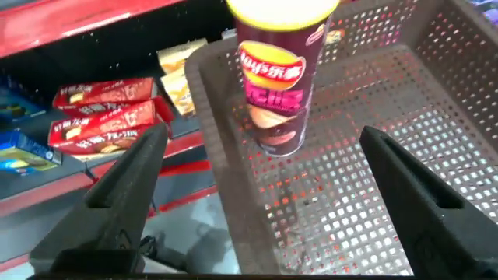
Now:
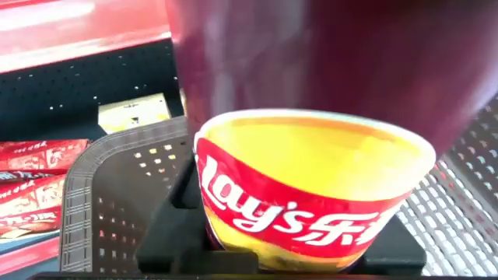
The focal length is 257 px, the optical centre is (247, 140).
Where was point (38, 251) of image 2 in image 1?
hidden
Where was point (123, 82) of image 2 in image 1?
[172, 31]
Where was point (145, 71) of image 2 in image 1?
[189, 20]
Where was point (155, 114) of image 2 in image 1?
hidden
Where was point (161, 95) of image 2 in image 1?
[204, 39]
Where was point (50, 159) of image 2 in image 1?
[128, 93]
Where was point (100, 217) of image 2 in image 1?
[206, 90]
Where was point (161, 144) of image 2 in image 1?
[233, 52]
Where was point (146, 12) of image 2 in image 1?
out of view
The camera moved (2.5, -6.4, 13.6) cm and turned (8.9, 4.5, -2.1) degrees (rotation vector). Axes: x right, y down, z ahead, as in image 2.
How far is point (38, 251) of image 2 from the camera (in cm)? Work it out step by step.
Same point in image 1: hidden, so can't triangulate
Depth ≈ 48.6 cm
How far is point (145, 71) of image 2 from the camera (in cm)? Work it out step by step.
Same point in image 1: (189, 20)
Lens distortion: small
Corrected for the turn = (189, 20) rotated by (-8.9, -4.5, 2.1) degrees = (175, 62)
Disparity in x = 175 - 145 = 30 px
Pixels from centre = 175 - 247 = -72 px
Depth = (focal length × move right - pixels from centre × move ahead) / disparity = (257 × 2.5 - (-72) × 13.6) / 30 = (642.5 - (-979.2)) / 30 = 1621.7 / 30 = 54.1 cm
